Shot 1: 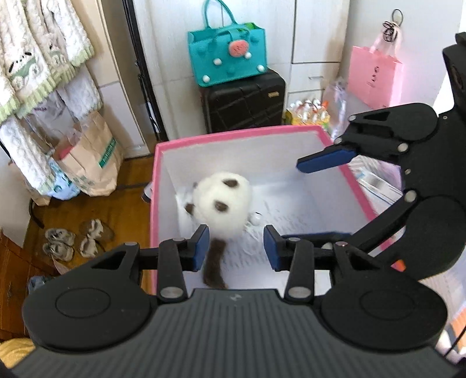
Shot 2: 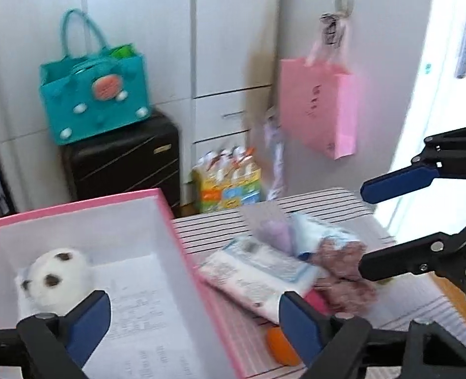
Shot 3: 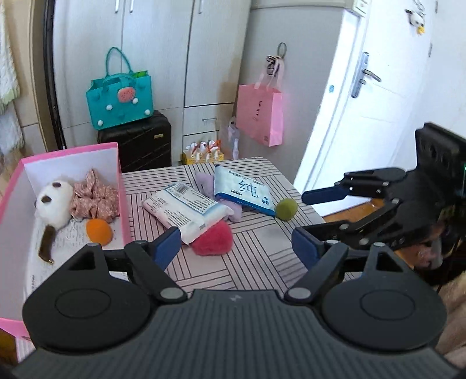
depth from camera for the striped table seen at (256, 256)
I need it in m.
0.332
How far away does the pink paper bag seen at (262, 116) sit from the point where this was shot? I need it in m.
1.010
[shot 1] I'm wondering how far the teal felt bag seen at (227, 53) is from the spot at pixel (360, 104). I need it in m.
0.767
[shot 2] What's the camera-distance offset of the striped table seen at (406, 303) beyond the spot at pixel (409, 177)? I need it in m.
0.216
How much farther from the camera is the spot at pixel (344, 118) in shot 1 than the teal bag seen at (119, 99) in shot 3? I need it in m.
0.374
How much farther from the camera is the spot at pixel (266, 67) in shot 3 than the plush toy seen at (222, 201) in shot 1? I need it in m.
0.722
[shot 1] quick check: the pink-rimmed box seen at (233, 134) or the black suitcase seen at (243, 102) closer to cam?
pink-rimmed box
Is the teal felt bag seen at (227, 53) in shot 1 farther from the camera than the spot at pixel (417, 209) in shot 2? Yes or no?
no
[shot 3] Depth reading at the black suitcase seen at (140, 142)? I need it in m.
0.917
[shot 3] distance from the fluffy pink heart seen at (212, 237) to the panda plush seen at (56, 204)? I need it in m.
0.265
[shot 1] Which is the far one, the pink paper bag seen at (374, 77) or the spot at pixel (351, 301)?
pink paper bag seen at (374, 77)
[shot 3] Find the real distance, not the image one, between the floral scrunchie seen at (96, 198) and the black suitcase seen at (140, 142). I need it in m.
0.660
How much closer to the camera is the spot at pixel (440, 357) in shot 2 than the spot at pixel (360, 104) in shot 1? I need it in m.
0.909
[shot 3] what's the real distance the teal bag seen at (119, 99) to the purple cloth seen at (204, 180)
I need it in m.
0.657
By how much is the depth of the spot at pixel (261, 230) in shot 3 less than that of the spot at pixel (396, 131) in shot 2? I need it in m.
0.554
